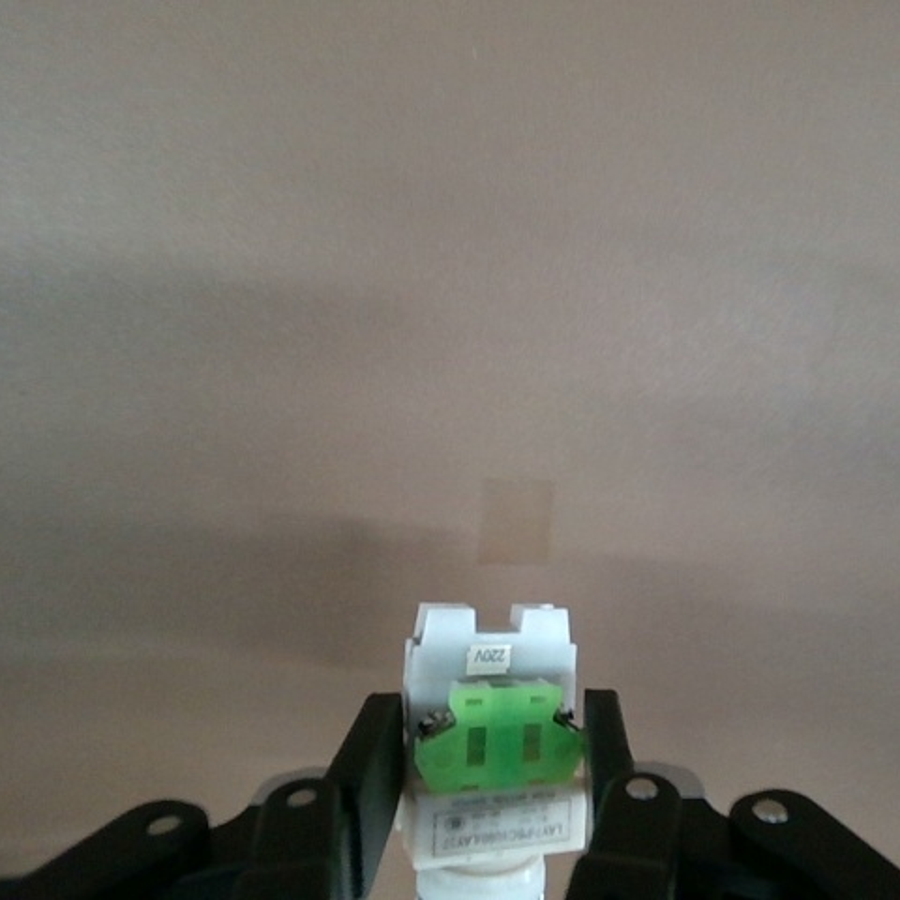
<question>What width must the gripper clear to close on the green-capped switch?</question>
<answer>2.1 centimetres.</answer>
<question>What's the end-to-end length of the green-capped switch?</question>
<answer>3.2 centimetres.</answer>
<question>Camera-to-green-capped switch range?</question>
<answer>14.6 centimetres.</answer>
